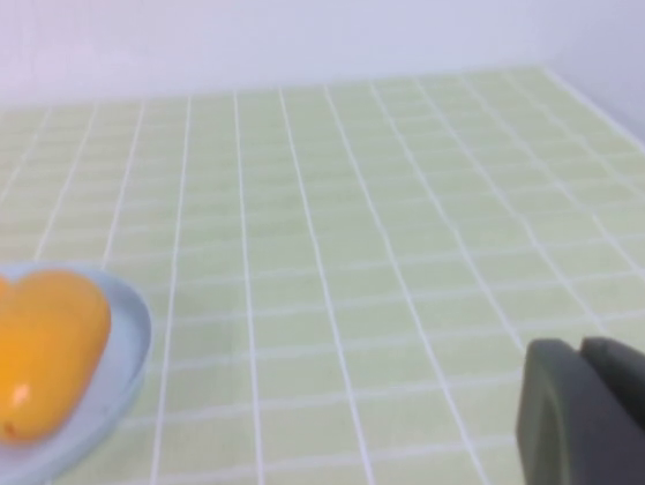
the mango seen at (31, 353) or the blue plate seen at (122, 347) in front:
The mango
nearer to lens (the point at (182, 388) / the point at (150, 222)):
The point at (182, 388)
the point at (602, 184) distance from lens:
22 inches
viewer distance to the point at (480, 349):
15 inches
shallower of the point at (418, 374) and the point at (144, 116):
The point at (418, 374)
